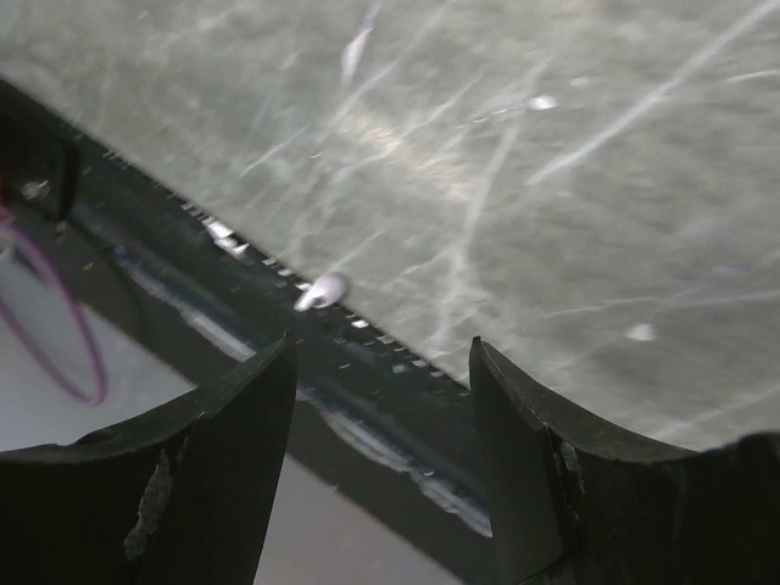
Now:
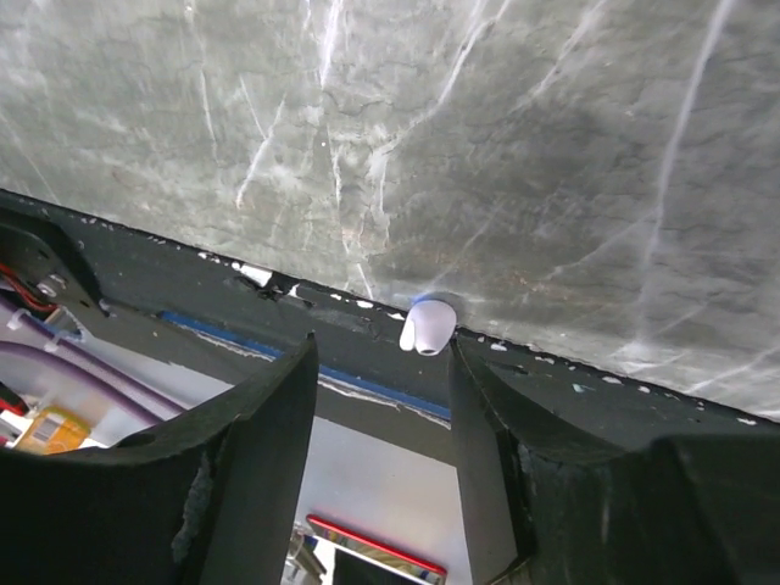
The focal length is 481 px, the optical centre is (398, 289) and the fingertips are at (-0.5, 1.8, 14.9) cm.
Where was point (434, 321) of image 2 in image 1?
[327, 295]
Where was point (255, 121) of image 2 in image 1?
[284, 130]
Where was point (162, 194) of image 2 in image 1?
[190, 154]
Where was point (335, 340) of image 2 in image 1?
[248, 299]
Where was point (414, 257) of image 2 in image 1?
[335, 242]
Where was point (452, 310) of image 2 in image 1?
[342, 287]
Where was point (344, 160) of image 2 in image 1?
[324, 168]
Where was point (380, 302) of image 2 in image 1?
[296, 273]
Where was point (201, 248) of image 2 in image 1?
[188, 201]
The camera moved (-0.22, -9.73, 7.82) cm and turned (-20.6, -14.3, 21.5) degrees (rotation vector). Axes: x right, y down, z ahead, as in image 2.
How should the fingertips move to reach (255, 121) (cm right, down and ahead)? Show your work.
In image 1: (284, 130)
Lens distortion: small
Corrected for the turn = (284, 130) rotated by (20.6, 14.3, -21.5) degrees = (302, -38)
Disparity in y = -38 − 121 = -159 px
Pixels from centre = -38 − 289 = -327 px
Depth = (focal length × move down − pixels from centre × move ahead) ÷ disparity = (481 × (-9.73) − (-327) × 7.82) ÷ (-159) = (-4680.13 − (-2557.14)) ÷ (-159) = -2122.99 ÷ (-159) = 13.4 cm
Right of the camera = (x − centre x) × depth ÷ focal length = (255 − 398) × 13.4 ÷ 481 = -4.0 cm
Down from the camera = (y − centre y) × depth ÷ focal length = (121 − 289) × 13.4 ÷ 481 = -4.7 cm
From the fingertips = (right, down, depth) − fingertips = (-4.0, -4.7, 13.4) − (-0.5, 1.8, 14.9) = (-3.5, -6.5, -1.5) cm
Between the fingers? no
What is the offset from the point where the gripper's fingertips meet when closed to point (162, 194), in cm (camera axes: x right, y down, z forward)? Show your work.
In image 1: (190, 154)
Lens distortion: small
Corrected for the turn = (190, 154) rotated by (20.6, 14.3, -21.5) degrees = (231, 40)
Disparity in y = 40 − 194 = -154 px
Pixels from centre = 40 − 289 = -249 px
Depth = (focal length × move down − pixels from centre × move ahead) ÷ disparity = (481 × (-9.73) − (-249) × 7.82) ÷ (-154) = (-4680.13 − (-1947.18)) ÷ (-154) = -2732.95 ÷ (-154) = 17.7 cm
Right of the camera = (x − centre x) × depth ÷ focal length = (162 − 398) × 17.7 ÷ 481 = -8.7 cm
Down from the camera = (y − centre y) × depth ÷ focal length = (194 − 289) × 17.7 ÷ 481 = -3.5 cm
From the fingertips = (right, down, depth) − fingertips = (-8.7, -3.5, 17.7) − (-0.5, 1.8, 14.9) = (-8.2, -5.3, 2.8) cm
Between the fingers? no
